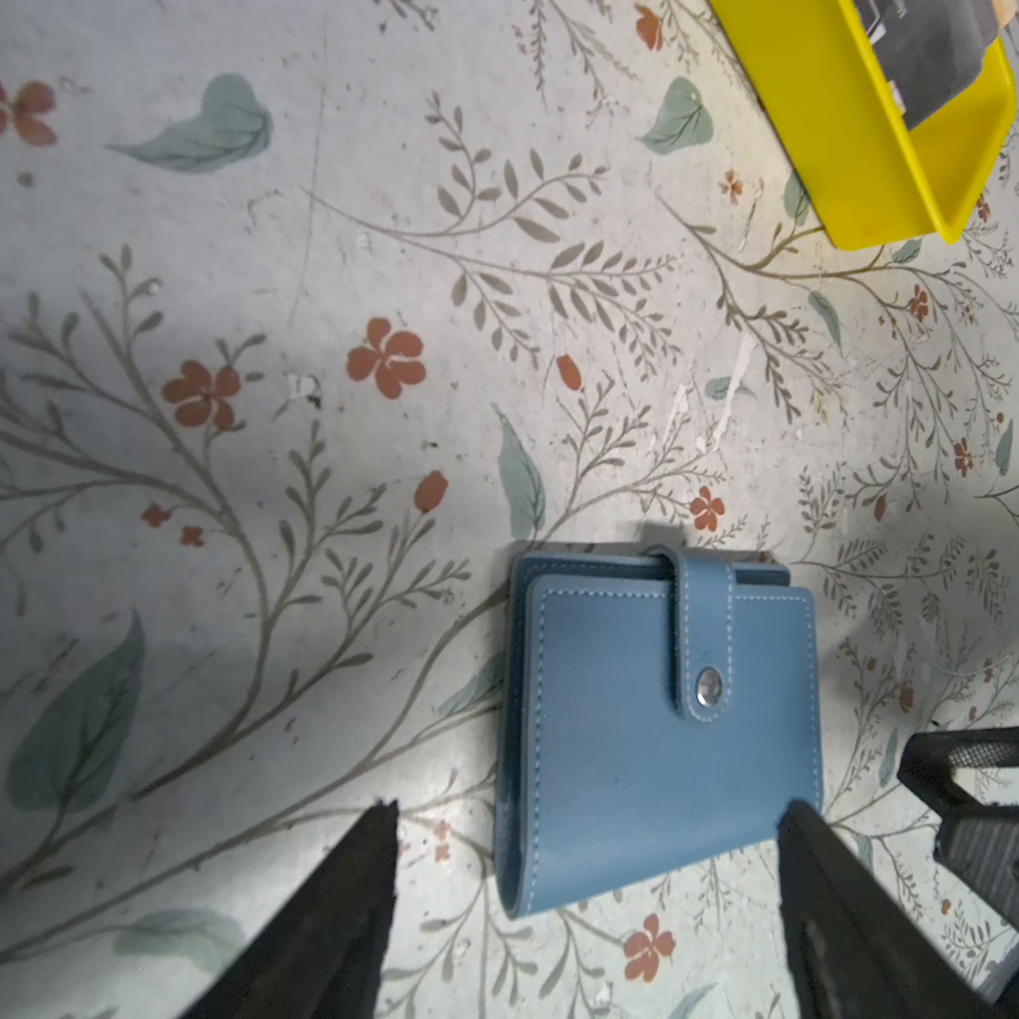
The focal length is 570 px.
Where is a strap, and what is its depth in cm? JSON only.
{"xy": [700, 606], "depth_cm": 15.2}
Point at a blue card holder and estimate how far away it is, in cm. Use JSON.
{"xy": [661, 727], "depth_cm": 14.5}
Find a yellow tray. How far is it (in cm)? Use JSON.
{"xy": [893, 182], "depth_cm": 18.5}
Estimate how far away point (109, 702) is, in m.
0.10
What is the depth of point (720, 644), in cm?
15.6
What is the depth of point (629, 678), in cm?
14.2
